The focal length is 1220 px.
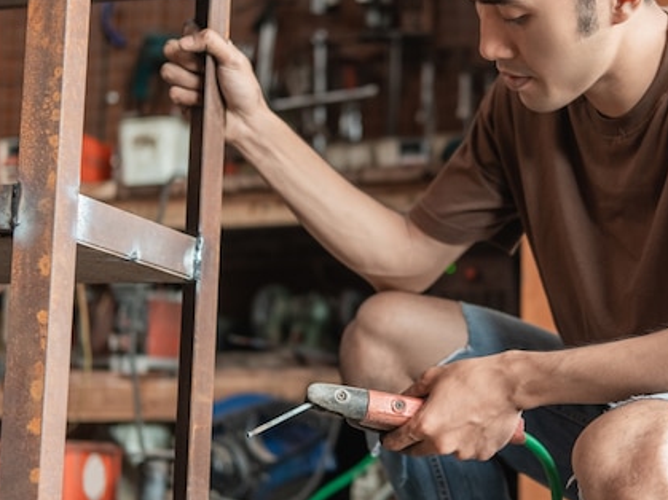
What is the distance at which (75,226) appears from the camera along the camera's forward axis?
123 centimetres

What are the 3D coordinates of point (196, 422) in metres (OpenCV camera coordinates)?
(-0.17, 0.21, 1.50)

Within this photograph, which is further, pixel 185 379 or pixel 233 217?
pixel 233 217

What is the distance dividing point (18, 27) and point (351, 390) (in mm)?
3702

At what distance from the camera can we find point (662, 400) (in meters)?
1.33

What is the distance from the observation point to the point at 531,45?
1.51 meters

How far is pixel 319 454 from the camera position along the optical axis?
3.26 m

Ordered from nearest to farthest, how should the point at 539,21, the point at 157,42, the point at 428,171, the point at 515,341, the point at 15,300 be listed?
1. the point at 15,300
2. the point at 539,21
3. the point at 515,341
4. the point at 428,171
5. the point at 157,42

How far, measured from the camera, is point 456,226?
186 cm

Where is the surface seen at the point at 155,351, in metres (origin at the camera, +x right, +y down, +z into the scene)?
(-0.53, 0.30, 3.66)

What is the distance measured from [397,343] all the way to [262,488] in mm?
1603

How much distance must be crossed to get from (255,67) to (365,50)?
38 centimetres

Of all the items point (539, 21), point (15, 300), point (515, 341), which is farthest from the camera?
point (515, 341)

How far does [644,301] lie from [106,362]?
92.5 inches

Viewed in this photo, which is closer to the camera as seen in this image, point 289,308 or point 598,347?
point 598,347

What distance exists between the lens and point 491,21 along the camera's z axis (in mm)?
1530

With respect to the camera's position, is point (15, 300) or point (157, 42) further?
point (157, 42)

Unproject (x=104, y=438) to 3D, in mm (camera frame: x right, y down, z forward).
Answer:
(-693, 571, 3749)

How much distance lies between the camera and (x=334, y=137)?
13.4ft

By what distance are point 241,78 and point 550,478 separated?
670 mm

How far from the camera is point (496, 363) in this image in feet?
4.64

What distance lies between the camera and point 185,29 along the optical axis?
64.6 inches

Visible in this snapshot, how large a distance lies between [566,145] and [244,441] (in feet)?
5.84
